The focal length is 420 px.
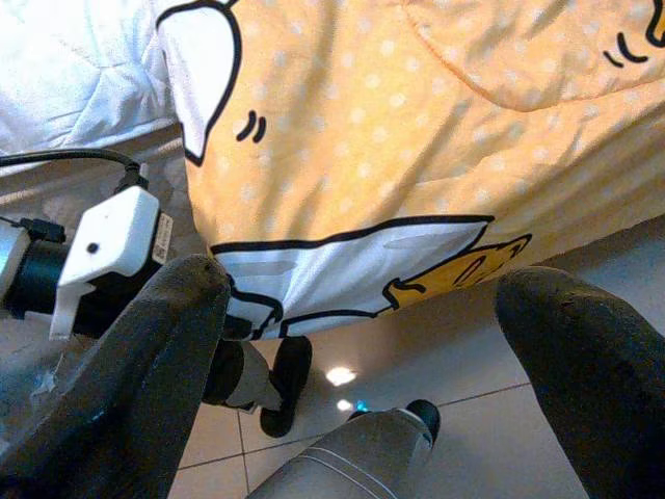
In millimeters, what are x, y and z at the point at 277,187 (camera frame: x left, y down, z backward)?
(36, -40, -280)

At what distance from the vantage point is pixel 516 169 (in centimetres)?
30.1

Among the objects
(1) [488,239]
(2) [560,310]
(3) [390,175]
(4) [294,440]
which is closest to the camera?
(2) [560,310]

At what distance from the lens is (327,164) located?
28.9 cm

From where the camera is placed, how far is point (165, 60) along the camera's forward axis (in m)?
0.334

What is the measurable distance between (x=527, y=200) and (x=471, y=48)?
11.8cm

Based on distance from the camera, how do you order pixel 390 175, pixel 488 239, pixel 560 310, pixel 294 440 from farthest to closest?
pixel 294 440
pixel 488 239
pixel 390 175
pixel 560 310

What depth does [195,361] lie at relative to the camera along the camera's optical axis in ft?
0.263

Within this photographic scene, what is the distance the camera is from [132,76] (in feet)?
1.140

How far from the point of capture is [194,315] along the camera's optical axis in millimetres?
79

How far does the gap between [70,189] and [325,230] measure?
0.280 metres

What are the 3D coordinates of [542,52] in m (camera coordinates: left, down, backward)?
(-0.152, -0.140, -0.303)

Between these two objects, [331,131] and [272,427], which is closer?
[331,131]

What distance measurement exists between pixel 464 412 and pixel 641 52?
1.821 ft

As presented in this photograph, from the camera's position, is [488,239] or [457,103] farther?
[488,239]

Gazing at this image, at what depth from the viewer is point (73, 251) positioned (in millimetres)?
200

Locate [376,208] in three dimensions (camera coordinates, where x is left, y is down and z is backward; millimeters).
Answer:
(-30, -26, -285)

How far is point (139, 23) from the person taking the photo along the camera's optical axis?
339 millimetres

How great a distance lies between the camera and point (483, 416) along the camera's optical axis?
68.0cm

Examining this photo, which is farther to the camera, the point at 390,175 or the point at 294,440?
the point at 294,440

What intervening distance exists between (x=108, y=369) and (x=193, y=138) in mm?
257

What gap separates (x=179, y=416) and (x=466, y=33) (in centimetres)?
31.3

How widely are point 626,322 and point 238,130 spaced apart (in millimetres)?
250
